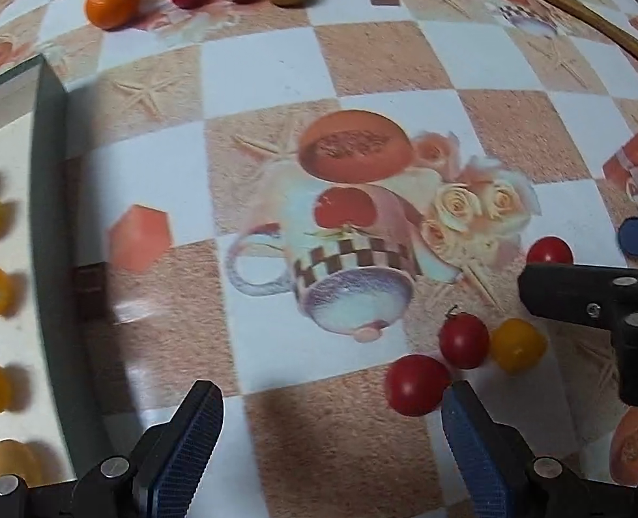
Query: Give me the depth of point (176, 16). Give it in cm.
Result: I'd say 21.5 centimetres.
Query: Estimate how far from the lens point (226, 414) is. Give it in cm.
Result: Around 13.9 centimetres.
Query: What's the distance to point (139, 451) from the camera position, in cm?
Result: The camera is 8.0 centimetres from point (139, 451).
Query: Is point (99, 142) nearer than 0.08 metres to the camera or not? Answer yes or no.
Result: no
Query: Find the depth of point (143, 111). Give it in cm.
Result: About 18.5 centimetres from the camera.
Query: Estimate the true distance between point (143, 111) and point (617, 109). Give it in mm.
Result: It's about 297 millimetres.
